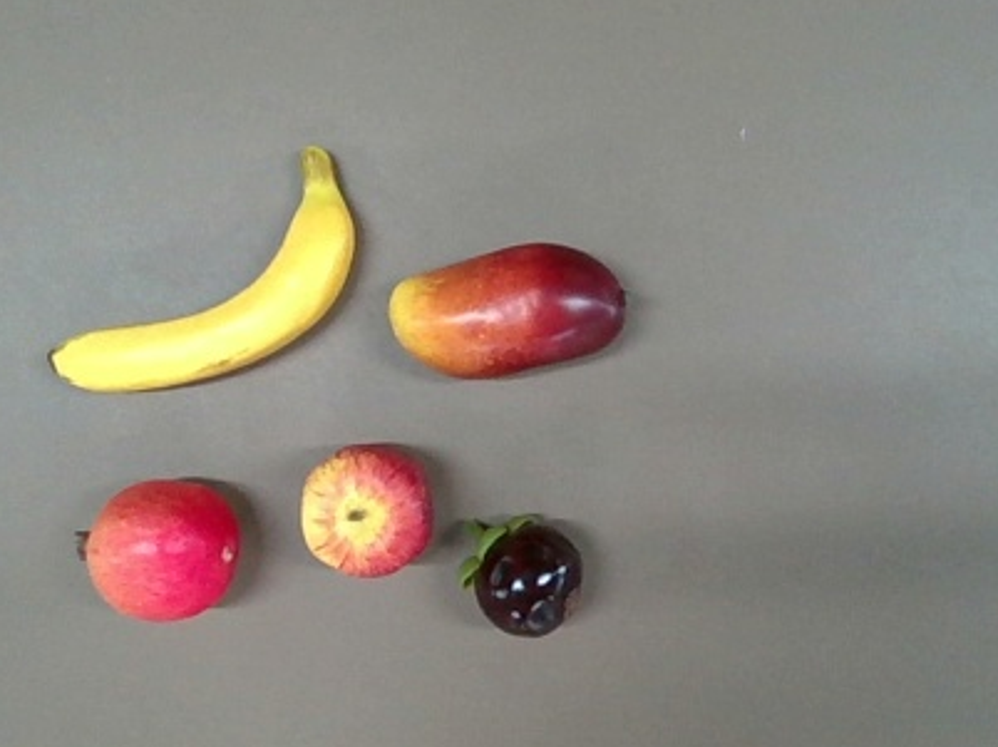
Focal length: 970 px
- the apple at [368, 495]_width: 6.6 centimeters
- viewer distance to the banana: 51.2 centimeters
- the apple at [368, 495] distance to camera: 49.1 centimeters
